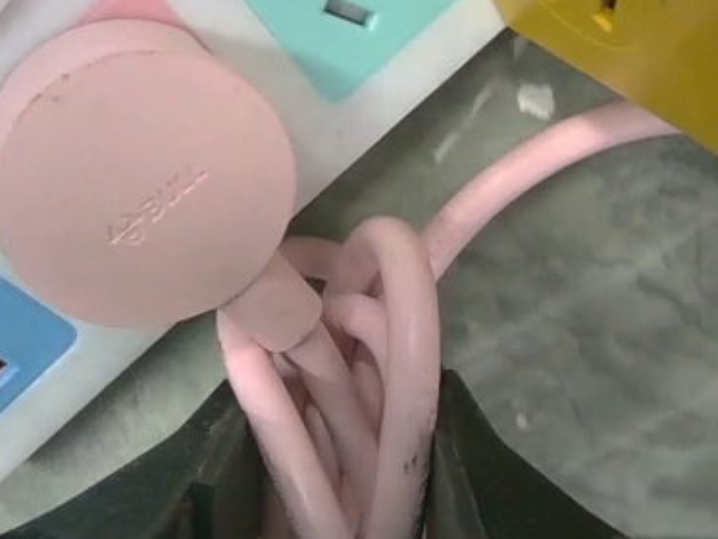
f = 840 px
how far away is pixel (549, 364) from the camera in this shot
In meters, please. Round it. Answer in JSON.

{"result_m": 0.16}

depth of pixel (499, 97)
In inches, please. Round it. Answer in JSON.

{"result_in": 6}

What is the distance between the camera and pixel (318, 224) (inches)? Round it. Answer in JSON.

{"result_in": 6}

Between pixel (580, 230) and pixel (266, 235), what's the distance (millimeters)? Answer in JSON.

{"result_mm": 73}

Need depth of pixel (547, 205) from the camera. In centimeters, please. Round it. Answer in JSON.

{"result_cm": 16}

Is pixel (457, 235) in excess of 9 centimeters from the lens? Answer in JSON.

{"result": true}

